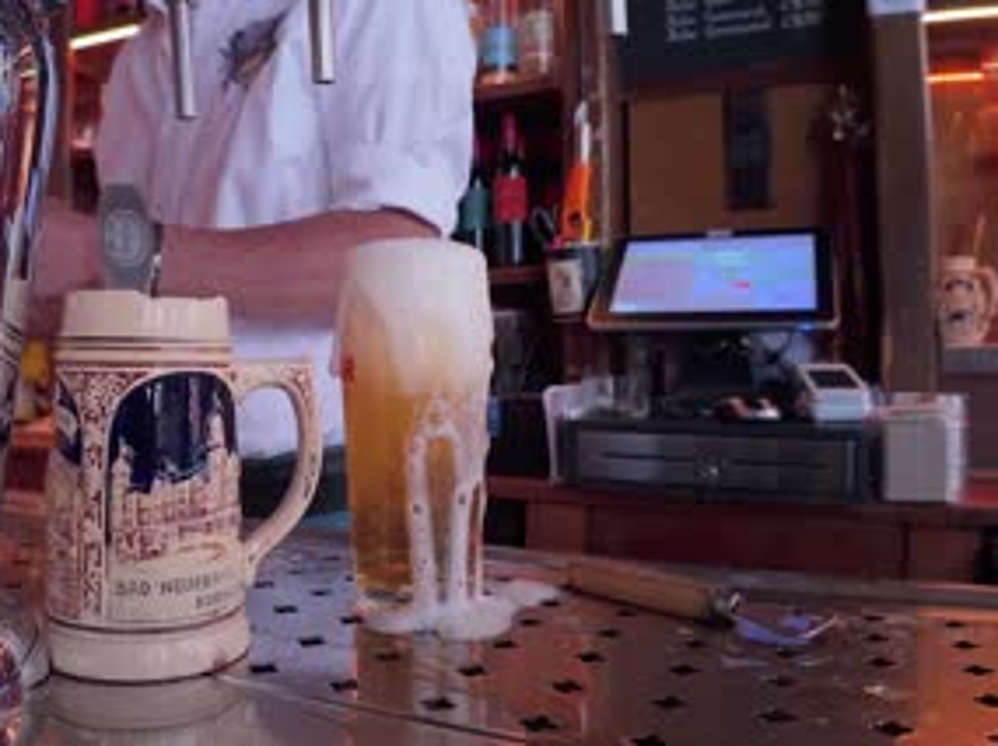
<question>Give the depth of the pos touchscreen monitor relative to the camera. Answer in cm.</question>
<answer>164cm.</answer>
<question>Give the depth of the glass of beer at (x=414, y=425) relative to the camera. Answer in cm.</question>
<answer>61cm.</answer>
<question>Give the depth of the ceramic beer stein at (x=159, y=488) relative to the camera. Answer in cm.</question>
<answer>54cm.</answer>
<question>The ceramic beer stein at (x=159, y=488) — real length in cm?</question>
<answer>16cm.</answer>
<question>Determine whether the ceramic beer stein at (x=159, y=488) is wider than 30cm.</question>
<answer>No.</answer>
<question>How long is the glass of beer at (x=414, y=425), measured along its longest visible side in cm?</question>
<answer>18cm.</answer>
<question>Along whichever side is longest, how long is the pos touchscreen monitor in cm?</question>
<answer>29cm.</answer>
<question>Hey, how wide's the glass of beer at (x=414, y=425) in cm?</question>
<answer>6cm.</answer>
